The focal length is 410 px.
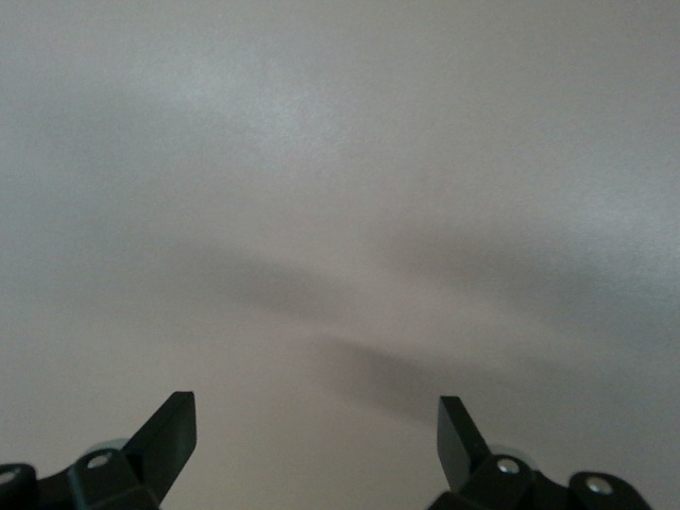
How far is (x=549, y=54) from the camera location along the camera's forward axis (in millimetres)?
217

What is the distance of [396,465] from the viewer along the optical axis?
0.888 ft

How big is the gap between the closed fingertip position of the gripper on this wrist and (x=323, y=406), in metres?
0.112

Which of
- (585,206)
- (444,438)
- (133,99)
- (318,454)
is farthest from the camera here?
(318,454)

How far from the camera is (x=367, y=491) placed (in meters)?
0.277

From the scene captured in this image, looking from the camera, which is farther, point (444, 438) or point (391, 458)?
point (391, 458)

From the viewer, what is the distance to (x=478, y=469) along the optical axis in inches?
4.20

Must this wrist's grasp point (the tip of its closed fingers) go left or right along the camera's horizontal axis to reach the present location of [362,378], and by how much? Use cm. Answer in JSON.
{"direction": "right", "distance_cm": 2.3}

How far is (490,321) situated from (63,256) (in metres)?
0.283

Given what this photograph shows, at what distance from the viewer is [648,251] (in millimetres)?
227

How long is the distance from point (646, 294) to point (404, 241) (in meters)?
0.140

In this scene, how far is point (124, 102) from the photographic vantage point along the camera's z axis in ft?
0.830

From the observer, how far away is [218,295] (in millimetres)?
267

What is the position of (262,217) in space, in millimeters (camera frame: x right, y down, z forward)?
(-50, -26, 254)

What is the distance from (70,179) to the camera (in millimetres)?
267

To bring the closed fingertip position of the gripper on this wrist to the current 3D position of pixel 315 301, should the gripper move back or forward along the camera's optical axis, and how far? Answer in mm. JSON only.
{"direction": "forward", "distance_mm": 94}

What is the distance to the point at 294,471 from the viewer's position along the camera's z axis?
28.2cm

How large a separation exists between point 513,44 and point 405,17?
0.060m

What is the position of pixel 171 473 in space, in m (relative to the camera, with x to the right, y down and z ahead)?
(-0.055, 0.068, 0.130)

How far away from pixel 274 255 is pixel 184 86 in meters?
0.115

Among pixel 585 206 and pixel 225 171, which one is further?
pixel 225 171

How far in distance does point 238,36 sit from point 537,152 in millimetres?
182

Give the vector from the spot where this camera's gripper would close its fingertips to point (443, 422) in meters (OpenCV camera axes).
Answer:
(0.045, -0.006, -0.023)

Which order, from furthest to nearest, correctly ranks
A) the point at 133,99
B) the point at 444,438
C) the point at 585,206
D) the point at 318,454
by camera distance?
the point at 318,454 → the point at 133,99 → the point at 585,206 → the point at 444,438

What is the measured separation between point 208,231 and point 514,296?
19.1 cm

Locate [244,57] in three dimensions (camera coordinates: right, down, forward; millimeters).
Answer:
(-57, -118, 239)

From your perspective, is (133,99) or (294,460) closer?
(133,99)
